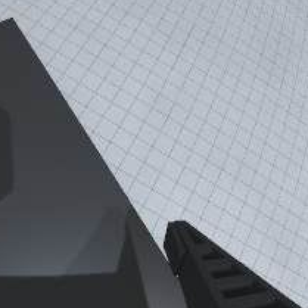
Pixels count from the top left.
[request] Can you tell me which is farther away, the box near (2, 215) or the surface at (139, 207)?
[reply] the surface at (139, 207)
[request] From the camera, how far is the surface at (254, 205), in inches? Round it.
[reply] 9 inches
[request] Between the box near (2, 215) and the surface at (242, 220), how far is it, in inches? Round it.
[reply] 5 inches
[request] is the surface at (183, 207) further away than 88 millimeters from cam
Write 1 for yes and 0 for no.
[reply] 1
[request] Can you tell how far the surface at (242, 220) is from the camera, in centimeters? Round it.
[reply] 21 centimeters
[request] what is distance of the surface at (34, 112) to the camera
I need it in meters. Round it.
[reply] 0.17 meters
